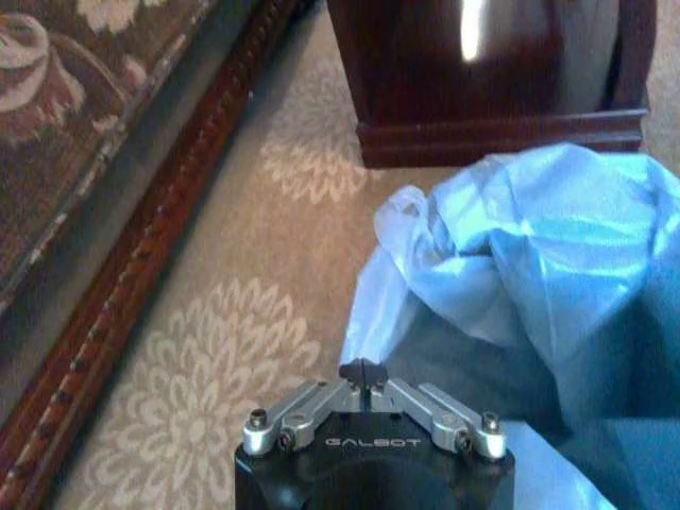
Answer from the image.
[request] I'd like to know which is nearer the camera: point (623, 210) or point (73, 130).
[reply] Point (623, 210)
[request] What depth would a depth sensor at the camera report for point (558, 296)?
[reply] Approx. 230 mm
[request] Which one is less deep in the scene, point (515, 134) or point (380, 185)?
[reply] Point (515, 134)
